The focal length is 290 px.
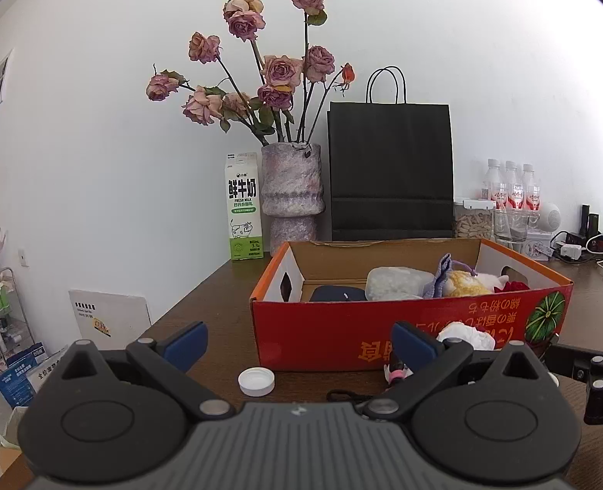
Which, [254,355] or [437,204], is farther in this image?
[437,204]

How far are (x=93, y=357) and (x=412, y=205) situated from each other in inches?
22.41

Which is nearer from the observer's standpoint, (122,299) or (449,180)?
(449,180)

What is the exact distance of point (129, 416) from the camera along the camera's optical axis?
0.156ft

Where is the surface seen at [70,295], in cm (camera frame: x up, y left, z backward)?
(-19.2, 90.8, -85.1)

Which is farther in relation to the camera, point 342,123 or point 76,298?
point 76,298

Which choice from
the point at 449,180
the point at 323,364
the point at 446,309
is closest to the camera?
the point at 446,309

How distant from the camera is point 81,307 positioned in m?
0.853

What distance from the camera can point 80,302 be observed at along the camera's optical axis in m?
0.848

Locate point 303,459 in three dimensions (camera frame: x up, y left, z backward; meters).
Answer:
(-0.039, 0.000, -0.042)

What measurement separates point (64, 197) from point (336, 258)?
98.4cm

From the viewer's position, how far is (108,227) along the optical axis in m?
0.768

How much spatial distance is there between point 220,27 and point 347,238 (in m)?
0.665

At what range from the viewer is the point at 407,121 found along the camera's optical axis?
0.519 meters

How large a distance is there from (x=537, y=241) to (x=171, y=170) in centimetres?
93.1

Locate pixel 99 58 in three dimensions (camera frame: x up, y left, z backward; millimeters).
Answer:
(646, 688, -643)

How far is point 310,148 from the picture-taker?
546mm

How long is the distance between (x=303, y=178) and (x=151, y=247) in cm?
50.4

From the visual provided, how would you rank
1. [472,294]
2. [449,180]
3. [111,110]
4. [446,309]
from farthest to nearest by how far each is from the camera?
1. [111,110]
2. [449,180]
3. [472,294]
4. [446,309]

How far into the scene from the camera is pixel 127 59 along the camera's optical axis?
0.642 metres

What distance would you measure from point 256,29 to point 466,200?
1.696 feet

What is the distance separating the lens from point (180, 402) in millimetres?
59

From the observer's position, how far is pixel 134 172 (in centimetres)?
72.0
